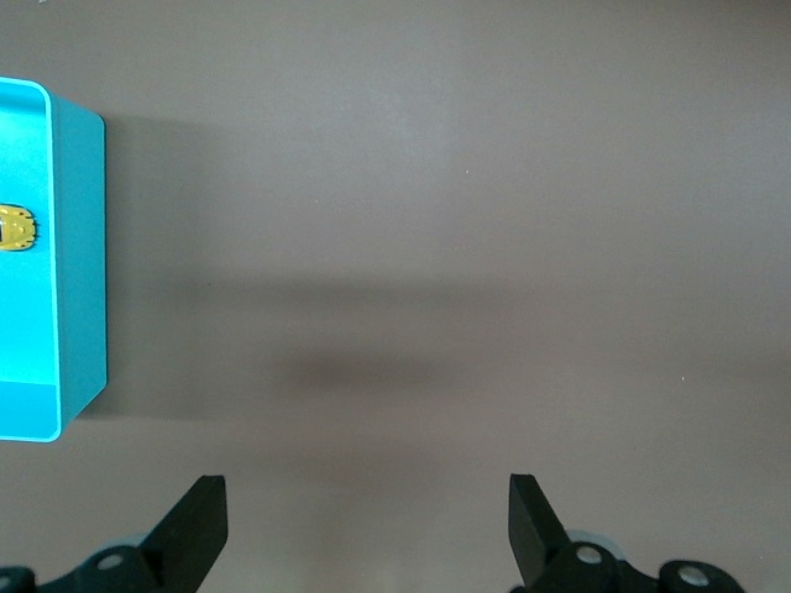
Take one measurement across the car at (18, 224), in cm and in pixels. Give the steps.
Real size ~ 4.5 cm
Endpoints: (18, 206), (18, 250)
Apparent size = 250 - 206 = 44 px
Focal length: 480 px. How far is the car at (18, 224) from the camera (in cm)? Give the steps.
Depth = focal length * real size / apparent size = 480 * 4.5 / 44 = 49.1 cm
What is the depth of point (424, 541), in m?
0.627
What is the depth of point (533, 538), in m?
0.120
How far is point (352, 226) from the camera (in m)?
0.526
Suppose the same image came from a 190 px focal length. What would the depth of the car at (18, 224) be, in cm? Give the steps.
Depth = focal length * real size / apparent size = 190 * 4.5 / 44 = 19.4 cm
